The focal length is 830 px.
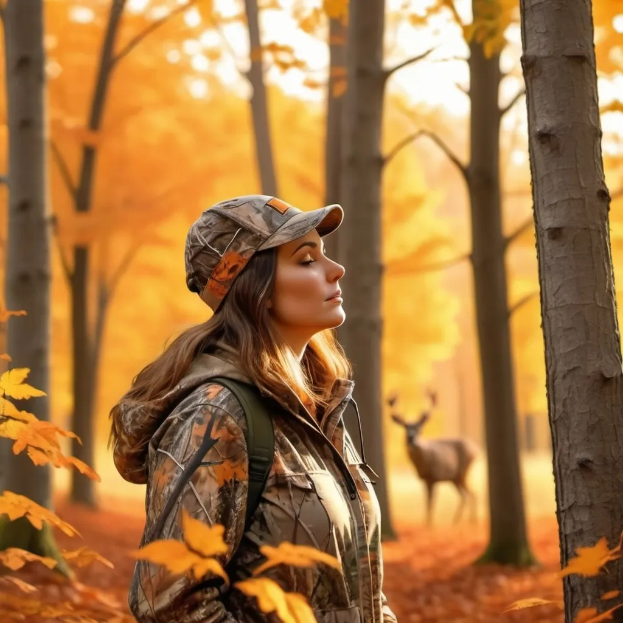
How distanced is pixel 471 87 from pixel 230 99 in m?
8.00

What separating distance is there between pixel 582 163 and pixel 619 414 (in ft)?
2.37

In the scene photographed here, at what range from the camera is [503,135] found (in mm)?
14281

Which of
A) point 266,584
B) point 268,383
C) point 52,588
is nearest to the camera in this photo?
point 266,584

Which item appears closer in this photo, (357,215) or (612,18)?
(612,18)

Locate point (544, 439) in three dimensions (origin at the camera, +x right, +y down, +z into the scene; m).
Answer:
(11.52, 6.34, 41.09)

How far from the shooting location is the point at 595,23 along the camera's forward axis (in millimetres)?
6559

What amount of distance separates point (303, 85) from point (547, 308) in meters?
6.94

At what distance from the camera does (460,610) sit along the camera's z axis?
233 inches

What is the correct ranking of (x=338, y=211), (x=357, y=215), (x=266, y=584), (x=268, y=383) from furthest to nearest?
(x=357, y=215)
(x=338, y=211)
(x=268, y=383)
(x=266, y=584)

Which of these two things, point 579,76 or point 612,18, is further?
point 612,18

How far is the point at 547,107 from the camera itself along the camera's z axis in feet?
7.99

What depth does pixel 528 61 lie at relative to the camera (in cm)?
248

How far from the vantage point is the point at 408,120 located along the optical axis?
16.5m

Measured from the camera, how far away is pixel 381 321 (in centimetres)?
801

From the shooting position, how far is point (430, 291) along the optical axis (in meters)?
18.1

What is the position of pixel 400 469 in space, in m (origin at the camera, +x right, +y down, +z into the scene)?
(3.03, 5.43, 28.45)

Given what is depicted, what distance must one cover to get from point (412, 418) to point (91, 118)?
14286 mm

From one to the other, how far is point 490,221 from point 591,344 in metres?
5.89

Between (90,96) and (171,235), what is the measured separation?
10.6 feet

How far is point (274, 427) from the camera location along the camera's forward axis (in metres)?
2.10

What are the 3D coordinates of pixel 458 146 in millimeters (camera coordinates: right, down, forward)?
(4069, -4575, 23000)

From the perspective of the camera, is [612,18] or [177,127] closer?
[612,18]
